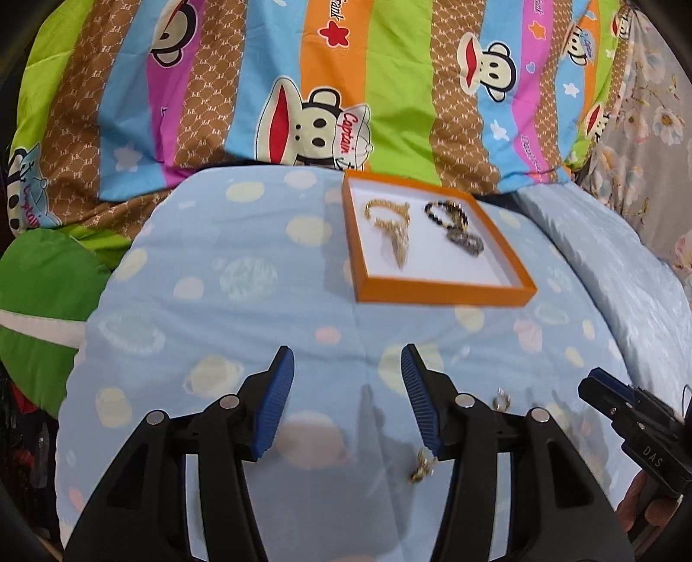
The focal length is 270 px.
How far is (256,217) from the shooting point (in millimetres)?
287

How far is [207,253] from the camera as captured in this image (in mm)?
237

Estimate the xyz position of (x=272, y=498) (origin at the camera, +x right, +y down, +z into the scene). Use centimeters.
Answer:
(-4.4, 13.2, 11.6)

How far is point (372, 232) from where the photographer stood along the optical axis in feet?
0.990

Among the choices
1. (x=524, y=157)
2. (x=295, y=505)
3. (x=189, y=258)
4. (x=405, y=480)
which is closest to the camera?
(x=295, y=505)

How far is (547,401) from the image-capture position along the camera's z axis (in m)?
0.184

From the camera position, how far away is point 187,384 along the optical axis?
153mm

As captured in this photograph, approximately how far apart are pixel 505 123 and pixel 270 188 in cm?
61.1

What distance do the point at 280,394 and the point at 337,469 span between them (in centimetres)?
9.0

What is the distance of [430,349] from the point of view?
20.6cm

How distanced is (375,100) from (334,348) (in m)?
0.460

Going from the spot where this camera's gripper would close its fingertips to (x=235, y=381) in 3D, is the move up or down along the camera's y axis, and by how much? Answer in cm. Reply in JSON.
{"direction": "down", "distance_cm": 3.5}

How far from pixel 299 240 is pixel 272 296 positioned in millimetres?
79

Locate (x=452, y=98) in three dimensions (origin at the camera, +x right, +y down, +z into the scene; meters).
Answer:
(0.238, -0.408, 0.457)

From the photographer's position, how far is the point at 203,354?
0.171 metres

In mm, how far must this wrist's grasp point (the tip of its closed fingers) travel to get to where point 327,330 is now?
77

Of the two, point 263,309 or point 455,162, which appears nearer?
point 263,309

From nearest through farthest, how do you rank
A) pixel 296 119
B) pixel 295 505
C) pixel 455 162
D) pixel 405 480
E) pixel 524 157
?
pixel 295 505, pixel 405 480, pixel 296 119, pixel 455 162, pixel 524 157

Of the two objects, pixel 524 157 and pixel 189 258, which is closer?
pixel 189 258

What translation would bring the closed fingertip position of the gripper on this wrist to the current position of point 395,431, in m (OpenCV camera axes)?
(0.035, 0.069, 0.030)

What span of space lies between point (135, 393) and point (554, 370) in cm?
38.4

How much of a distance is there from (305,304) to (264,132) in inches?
13.78

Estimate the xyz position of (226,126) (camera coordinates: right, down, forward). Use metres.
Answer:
(-0.214, -0.277, 0.385)

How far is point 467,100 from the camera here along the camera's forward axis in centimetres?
47.0

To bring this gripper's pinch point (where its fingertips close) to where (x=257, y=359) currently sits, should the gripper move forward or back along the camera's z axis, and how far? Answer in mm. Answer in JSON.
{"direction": "forward", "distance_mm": 49}

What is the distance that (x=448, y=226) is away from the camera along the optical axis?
0.340 m

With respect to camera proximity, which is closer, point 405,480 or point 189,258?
point 405,480
